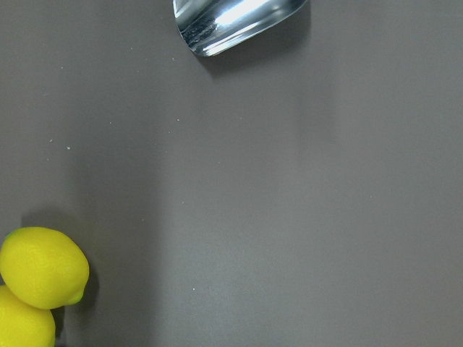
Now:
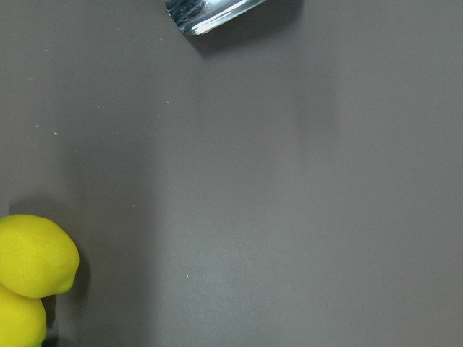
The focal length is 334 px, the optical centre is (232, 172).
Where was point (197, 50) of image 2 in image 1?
[207, 70]
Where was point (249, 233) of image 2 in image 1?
[254, 247]
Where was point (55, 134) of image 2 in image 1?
[68, 148]
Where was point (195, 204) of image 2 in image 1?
[203, 218]
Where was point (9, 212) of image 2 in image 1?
[21, 225]
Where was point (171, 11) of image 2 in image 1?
[183, 32]
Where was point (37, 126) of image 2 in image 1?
[50, 140]
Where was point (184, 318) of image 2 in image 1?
[189, 330]
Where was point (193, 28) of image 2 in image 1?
[204, 50]
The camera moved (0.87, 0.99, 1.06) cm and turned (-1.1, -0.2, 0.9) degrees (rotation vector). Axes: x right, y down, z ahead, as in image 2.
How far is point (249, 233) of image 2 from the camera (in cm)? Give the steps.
In image 1: (254, 247)
Lens distortion: small
Without the rotation = (254, 247) rotated by (1.1, 0.2, -0.9) degrees = (256, 240)
Parallax in x = 256 - 249 = 7 px, too small to triangulate
Estimated depth: about 34.8 cm
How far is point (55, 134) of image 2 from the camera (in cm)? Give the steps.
In image 1: (68, 148)
Lens distortion: small
Without the rotation = (68, 148) rotated by (1.1, 0.2, -0.9) degrees = (69, 144)
Parallax in x = 69 - 55 = 14 px
Pixels from centre = 69 - 232 = -163 px
Depth = (focal length * move right - pixels from centre * move ahead) / parallax = (334 * 0.87 - (-163) * 1.06) / 14 = (290.58 - (-172.78)) / 14 = 463.36 / 14 = 33.1 cm
